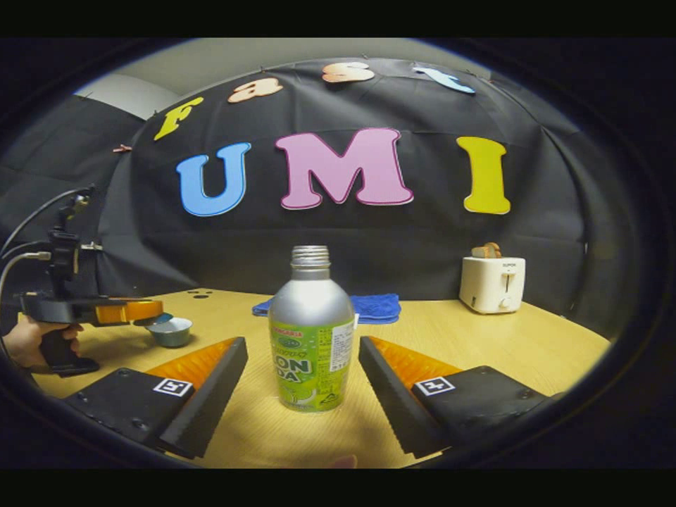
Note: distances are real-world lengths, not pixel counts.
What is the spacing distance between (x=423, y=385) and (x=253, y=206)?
660mm

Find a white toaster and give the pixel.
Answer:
(491, 283)

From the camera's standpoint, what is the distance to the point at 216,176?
597 mm

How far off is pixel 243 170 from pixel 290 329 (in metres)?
0.636

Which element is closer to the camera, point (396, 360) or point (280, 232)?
point (396, 360)

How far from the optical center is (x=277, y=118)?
543 mm

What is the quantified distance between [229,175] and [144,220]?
0.374 m

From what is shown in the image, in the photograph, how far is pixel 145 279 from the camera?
537 millimetres

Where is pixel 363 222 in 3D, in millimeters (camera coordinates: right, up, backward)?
(73, 99, -588)

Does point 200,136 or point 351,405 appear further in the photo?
point 200,136

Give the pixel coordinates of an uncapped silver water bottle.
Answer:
(311, 339)

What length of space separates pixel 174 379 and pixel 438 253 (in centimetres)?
65.7

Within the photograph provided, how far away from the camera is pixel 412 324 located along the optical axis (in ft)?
1.388

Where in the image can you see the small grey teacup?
(169, 332)

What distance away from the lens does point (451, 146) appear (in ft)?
1.694

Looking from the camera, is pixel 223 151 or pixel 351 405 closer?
pixel 351 405

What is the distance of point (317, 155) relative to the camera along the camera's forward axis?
557 mm

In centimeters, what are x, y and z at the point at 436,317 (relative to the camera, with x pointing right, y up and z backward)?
(25.0, -16.6, -45.4)

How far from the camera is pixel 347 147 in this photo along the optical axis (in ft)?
1.809

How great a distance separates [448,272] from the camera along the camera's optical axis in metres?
0.594
